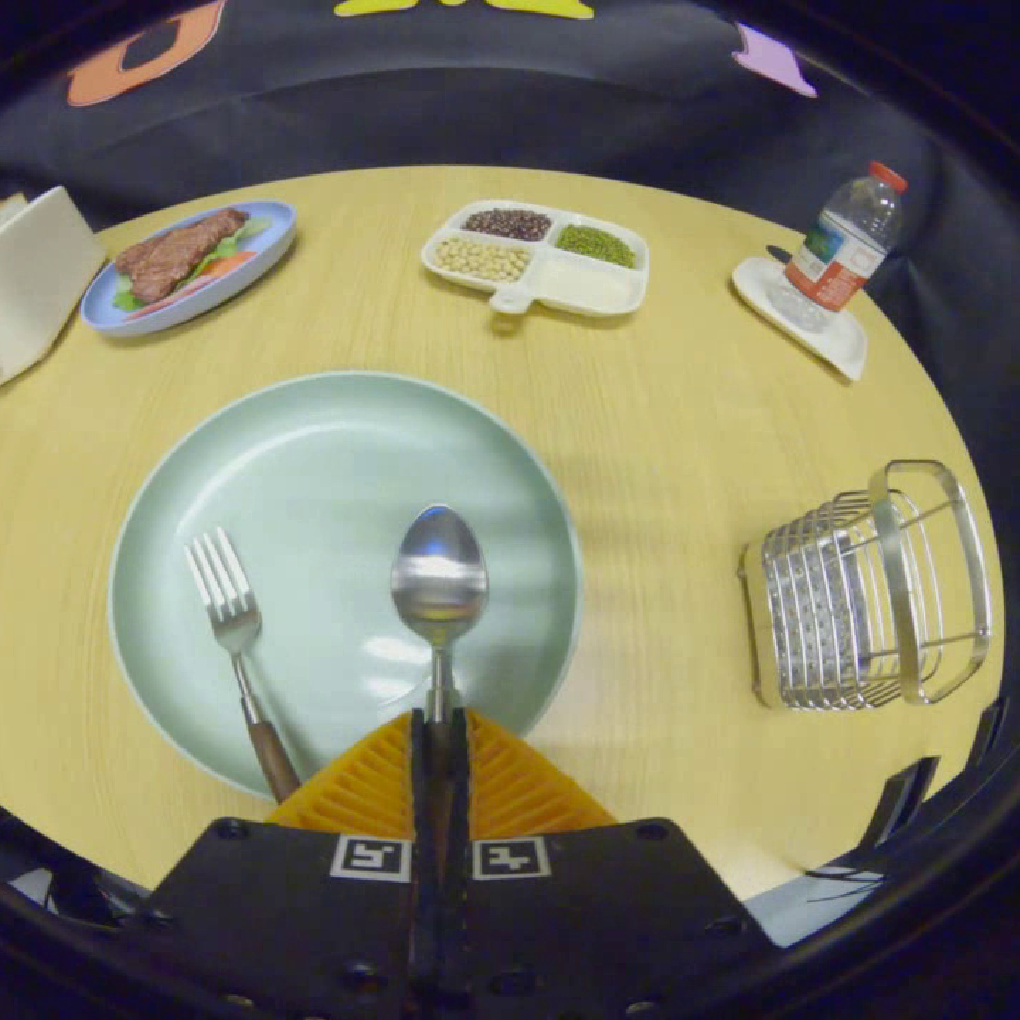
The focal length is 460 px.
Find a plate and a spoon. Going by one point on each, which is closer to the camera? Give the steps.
Plate: pixel (315, 465), depth ≈ 20.3 cm
Spoon: pixel (441, 575), depth ≈ 17.8 cm
Depths: 17.8 < 20.3
Answer: spoon
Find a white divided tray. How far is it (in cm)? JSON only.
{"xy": [580, 285], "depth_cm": 25.9}
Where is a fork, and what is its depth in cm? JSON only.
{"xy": [221, 578], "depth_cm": 17.9}
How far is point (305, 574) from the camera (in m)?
0.183
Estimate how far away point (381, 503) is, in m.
0.198
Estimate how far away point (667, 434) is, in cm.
22.6
